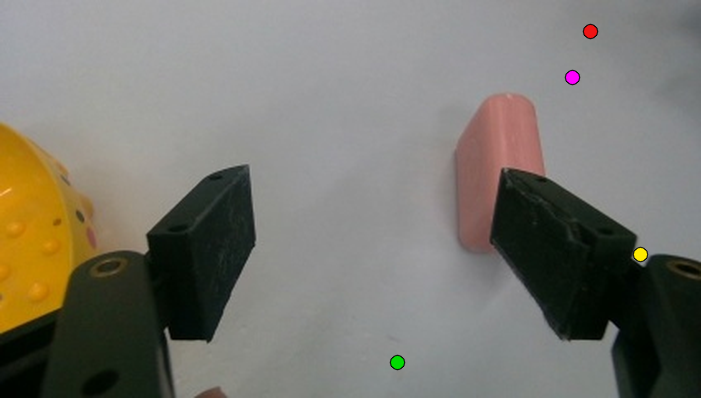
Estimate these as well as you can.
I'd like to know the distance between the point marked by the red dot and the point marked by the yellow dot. Approx. 19.6 centimeters
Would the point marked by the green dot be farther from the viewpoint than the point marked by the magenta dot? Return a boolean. False
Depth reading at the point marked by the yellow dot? Approx. 21.5 centimeters
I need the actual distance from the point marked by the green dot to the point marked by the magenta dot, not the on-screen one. Approx. 24.9 centimeters
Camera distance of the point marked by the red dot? Approx. 29.9 centimeters
